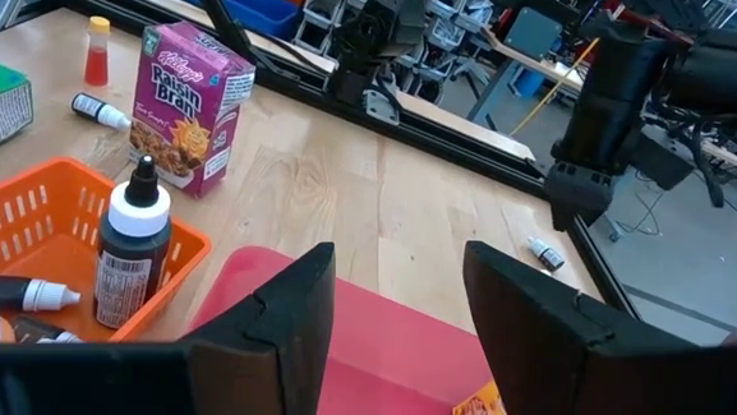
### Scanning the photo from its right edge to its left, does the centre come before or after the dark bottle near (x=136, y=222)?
before

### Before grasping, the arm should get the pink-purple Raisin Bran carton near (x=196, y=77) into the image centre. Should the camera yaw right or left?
left

